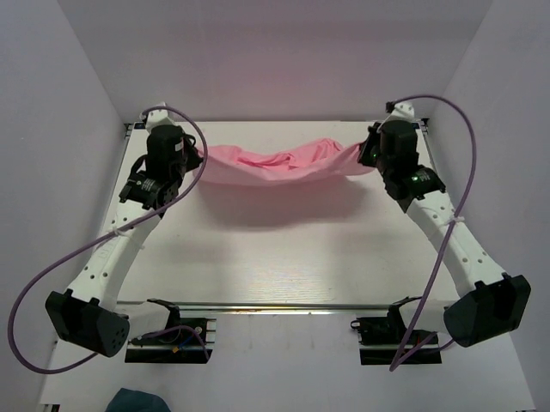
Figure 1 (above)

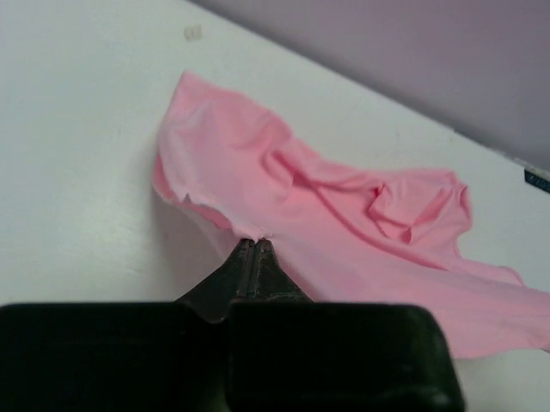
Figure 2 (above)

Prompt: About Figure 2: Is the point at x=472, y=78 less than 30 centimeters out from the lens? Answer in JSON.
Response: {"answer": false}

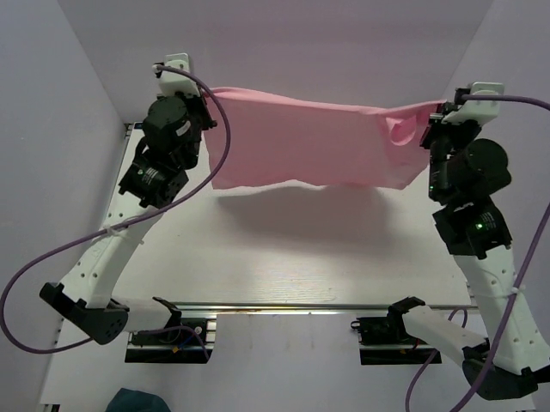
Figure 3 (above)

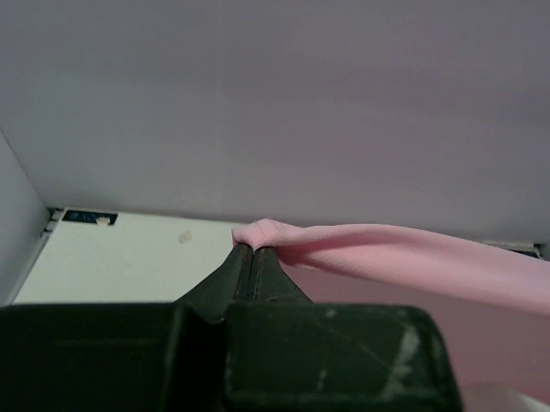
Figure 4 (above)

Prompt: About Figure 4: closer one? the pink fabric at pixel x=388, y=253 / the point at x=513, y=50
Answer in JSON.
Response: {"answer": "pink fabric at pixel x=388, y=253"}

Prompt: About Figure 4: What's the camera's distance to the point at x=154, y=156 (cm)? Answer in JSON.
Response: {"answer_cm": 62.3}

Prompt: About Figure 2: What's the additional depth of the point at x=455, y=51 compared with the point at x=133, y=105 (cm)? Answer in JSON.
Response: {"answer_cm": 6.7}

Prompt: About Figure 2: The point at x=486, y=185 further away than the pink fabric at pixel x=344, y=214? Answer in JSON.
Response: {"answer": true}

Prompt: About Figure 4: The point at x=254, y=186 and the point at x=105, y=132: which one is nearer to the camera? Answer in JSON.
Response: {"answer": "point at x=105, y=132"}

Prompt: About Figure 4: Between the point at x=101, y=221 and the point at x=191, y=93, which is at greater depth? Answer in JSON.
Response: {"answer": "point at x=101, y=221"}

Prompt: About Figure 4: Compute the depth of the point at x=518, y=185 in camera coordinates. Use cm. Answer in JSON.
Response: {"answer_cm": 67.6}

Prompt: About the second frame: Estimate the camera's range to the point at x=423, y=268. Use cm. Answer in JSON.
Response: {"answer_cm": 50.6}

